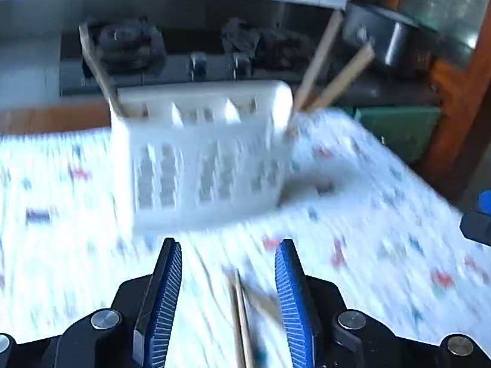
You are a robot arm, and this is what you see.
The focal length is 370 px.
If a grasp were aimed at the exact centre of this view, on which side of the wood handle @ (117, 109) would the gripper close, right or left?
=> Right
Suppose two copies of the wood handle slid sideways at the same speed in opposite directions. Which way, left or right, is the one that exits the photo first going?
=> Left
